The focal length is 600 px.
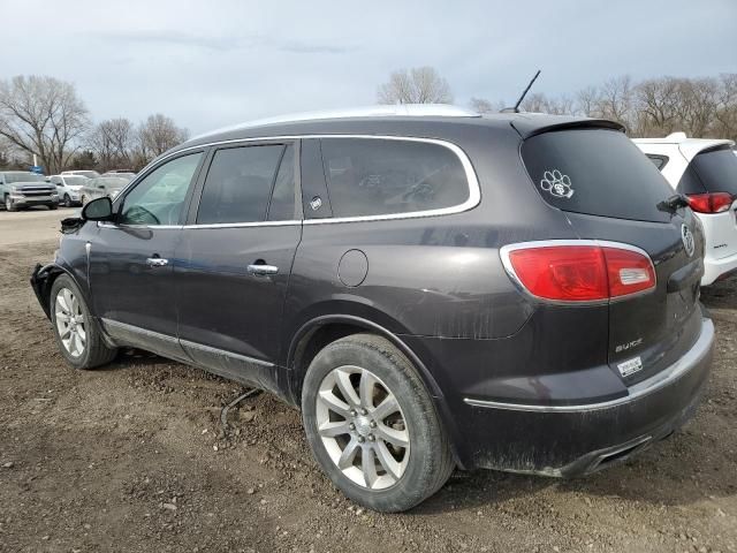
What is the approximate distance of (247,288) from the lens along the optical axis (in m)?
3.10

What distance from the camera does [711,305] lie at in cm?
603

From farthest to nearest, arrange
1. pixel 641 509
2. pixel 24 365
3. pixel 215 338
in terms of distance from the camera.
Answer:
1. pixel 24 365
2. pixel 215 338
3. pixel 641 509

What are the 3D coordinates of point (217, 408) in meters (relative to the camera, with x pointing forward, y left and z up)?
(3.93, 0.98, -0.86)

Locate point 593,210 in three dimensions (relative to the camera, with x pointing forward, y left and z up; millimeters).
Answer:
(2373, -883, 260)

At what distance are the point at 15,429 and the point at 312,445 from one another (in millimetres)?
2024

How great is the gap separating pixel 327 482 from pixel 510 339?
1342 millimetres

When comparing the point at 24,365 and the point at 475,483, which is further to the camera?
the point at 24,365

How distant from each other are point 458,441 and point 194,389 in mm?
2411

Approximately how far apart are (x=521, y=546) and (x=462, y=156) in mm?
1639

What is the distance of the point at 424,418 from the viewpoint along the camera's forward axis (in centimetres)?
248

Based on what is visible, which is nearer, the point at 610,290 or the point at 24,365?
the point at 610,290

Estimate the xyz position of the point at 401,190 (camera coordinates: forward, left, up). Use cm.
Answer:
(265, -14, 38)

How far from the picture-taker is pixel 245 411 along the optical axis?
12.7 feet

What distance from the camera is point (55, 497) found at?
2.95 m

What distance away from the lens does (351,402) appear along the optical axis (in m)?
2.76

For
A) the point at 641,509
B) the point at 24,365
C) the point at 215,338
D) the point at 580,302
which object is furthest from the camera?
the point at 24,365

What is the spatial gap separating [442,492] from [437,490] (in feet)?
1.05

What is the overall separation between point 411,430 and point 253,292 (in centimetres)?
109

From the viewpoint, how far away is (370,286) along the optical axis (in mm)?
2549

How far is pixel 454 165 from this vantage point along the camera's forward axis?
8.30ft

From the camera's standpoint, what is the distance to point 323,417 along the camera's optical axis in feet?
9.49
